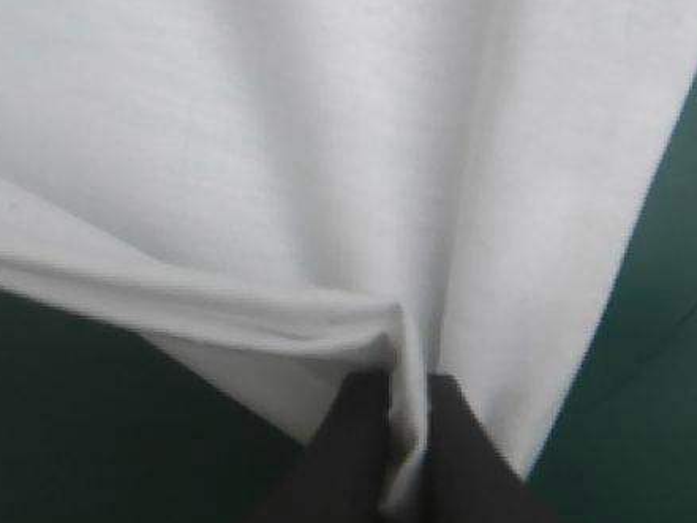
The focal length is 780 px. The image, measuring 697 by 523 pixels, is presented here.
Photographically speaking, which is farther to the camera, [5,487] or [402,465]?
[5,487]

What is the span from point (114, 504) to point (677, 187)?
0.127 metres

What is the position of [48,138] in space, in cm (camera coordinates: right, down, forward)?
(-5.6, -2.3, 15.0)

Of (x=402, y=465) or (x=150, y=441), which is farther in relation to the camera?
(x=150, y=441)

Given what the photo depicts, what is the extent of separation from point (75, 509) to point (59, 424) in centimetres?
1.8

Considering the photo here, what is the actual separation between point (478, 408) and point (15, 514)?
0.099 metres

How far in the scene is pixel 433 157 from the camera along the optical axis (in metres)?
0.144

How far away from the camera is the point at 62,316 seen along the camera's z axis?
6.26 inches

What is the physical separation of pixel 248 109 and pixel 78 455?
0.079 metres

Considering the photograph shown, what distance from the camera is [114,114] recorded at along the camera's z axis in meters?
0.149

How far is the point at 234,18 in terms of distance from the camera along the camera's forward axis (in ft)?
0.478

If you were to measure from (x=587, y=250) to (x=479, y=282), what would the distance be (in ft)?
0.068

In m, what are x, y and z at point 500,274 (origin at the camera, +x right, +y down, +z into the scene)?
(0.027, 0.002, 0.140)

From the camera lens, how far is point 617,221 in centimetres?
14.1

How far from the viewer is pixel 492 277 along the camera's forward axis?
0.460 feet

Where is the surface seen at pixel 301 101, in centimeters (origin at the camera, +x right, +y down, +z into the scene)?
(-0.9, -3.0, 14.5)

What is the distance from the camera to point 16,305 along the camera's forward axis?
0.160 m

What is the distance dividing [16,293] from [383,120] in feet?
0.258

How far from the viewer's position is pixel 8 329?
0.161 metres

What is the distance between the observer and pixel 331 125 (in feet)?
0.473
